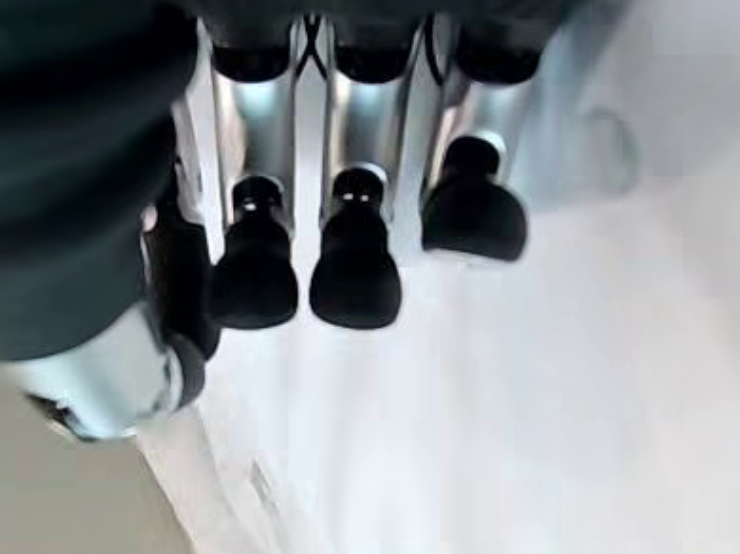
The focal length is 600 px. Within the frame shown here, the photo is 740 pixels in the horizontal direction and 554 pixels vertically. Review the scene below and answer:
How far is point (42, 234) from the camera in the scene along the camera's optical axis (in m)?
0.07

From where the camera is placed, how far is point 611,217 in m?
0.14

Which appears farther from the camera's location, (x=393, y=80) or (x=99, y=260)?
(x=393, y=80)

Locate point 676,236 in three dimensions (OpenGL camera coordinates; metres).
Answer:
(0.063, 0.008, -0.135)

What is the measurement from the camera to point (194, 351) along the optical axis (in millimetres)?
158

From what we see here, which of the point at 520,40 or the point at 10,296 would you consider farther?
the point at 520,40

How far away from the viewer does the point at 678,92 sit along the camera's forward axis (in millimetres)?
124

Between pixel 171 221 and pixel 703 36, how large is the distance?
0.416ft

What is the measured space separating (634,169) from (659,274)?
24 millimetres

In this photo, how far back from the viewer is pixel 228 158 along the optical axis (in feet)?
0.40

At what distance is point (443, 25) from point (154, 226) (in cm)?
9.2

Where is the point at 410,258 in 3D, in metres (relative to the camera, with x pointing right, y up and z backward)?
(0.014, 0.006, -0.217)

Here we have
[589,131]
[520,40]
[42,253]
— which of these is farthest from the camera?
[589,131]

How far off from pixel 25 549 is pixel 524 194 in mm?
976

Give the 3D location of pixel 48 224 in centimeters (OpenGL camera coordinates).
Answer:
(-3.9, 0.6, -6.8)

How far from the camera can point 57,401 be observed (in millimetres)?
101

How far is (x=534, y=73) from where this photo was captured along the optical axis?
0.357 ft

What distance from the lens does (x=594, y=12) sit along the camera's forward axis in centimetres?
13.1

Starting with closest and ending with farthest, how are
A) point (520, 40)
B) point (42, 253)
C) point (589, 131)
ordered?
point (42, 253) → point (520, 40) → point (589, 131)

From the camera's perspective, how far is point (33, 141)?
58 millimetres

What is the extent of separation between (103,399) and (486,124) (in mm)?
85

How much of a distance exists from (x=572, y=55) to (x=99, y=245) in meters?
0.11
